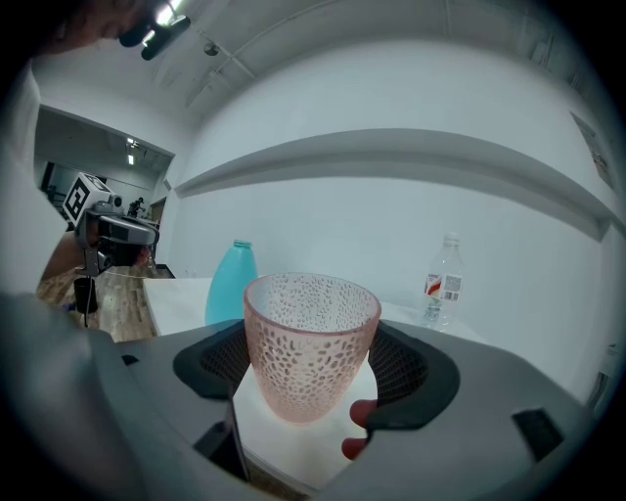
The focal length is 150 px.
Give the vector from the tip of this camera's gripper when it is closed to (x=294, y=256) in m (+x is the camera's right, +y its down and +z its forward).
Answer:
(-0.080, -0.003, 0.712)

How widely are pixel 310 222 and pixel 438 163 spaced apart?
0.709 m

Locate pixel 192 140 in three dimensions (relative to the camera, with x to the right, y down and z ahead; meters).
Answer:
(-2.431, -2.213, 2.146)

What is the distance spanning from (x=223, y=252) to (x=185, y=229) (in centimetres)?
127.0

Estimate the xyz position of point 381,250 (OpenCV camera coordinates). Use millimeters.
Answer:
(312, 14, 608)

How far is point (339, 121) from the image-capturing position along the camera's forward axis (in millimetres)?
600

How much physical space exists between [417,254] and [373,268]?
196mm

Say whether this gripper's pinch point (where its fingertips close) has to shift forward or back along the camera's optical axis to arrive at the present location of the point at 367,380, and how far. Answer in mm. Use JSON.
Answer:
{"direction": "forward", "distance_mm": 37}

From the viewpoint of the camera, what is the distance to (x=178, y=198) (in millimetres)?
2224

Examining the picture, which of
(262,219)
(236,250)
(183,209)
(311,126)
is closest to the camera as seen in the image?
(236,250)

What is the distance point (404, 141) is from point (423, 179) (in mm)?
194

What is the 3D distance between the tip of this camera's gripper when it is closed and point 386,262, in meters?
0.590

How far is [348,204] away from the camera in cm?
70.0

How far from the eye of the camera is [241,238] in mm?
1077

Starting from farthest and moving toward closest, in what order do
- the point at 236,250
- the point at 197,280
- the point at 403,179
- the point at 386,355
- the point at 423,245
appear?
the point at 403,179, the point at 423,245, the point at 197,280, the point at 236,250, the point at 386,355

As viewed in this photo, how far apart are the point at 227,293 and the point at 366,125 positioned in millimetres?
797

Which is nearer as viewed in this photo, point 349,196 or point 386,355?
point 386,355

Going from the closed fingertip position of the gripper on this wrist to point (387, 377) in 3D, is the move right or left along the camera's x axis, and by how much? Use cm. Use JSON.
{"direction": "right", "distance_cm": 4.7}

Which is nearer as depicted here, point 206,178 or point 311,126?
point 311,126

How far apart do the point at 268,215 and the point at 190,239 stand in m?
1.474

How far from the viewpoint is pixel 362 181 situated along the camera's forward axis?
0.677 meters

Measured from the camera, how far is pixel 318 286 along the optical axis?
0.103 metres

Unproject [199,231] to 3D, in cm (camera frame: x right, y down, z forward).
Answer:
(-131.3, -19.4, 150.2)

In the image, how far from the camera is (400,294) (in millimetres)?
550

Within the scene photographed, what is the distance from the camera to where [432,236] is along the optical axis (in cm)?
51.1

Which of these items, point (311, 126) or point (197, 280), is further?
point (311, 126)

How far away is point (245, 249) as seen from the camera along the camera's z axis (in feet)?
0.649
